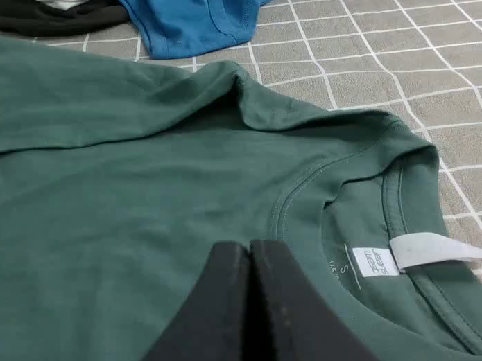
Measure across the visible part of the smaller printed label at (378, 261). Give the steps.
True span ≈ 1.9 cm
Endpoints: (356, 263), (394, 260)
Span in the image = √((394 − 356)² + (263 − 260)²) = 38 px
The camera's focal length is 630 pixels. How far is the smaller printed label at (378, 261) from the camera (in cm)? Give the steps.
Distance from the camera = focal length × true span / span in the image = 630 × 1.9 / 38 = 31.5 cm
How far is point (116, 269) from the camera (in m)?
0.33
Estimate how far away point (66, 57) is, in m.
0.50
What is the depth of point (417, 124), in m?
0.41
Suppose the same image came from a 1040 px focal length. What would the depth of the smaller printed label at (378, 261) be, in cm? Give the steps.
Distance from the camera = focal length × true span / span in the image = 1040 × 1.9 / 38 = 52.0 cm
